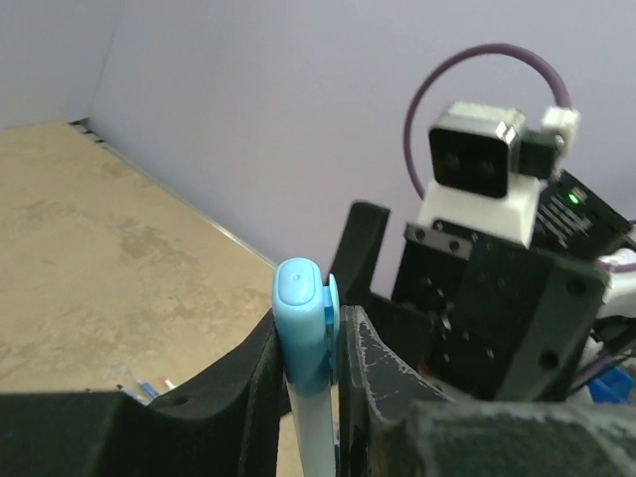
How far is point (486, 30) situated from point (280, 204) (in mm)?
448

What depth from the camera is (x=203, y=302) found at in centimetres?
65.2

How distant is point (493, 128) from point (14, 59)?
738mm

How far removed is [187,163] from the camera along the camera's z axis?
2.782ft

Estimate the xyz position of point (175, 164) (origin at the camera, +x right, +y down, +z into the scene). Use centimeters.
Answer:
(-27.9, -14.6, 85.8)

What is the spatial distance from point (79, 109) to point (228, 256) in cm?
41.6

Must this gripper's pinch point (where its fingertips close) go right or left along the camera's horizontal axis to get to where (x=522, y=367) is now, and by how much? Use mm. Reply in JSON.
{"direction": "right", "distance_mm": 82}

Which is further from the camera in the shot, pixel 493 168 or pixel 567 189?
pixel 567 189

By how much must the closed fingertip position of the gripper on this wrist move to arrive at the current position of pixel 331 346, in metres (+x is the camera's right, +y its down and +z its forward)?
(0.003, 0.002, -0.038)

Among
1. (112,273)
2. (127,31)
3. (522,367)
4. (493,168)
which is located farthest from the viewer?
(127,31)

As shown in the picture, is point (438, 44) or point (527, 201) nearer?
point (527, 201)

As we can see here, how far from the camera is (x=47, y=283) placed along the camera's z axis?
0.545 m

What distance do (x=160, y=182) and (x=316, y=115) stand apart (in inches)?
14.28

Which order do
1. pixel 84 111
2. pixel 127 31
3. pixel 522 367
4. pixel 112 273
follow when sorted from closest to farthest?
pixel 522 367 → pixel 112 273 → pixel 127 31 → pixel 84 111

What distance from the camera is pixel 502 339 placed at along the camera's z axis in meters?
0.192

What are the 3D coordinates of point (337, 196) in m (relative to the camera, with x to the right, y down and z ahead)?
(0.036, -0.076, 0.775)

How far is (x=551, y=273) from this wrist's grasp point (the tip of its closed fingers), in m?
0.104

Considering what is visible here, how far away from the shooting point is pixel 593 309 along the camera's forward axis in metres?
0.165

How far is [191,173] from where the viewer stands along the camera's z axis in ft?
2.806

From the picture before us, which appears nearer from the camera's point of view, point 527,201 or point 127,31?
point 527,201

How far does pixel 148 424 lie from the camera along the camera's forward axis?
34 mm

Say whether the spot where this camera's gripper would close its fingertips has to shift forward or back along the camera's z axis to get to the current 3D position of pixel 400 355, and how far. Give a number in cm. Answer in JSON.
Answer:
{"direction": "forward", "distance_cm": 7.2}

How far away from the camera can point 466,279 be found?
0.671 feet

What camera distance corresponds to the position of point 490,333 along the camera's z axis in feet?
0.643

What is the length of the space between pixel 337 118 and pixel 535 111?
0.309 metres

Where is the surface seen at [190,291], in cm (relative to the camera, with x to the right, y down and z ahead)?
(-19.2, 8.0, 65.6)

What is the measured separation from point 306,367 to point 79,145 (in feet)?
2.664
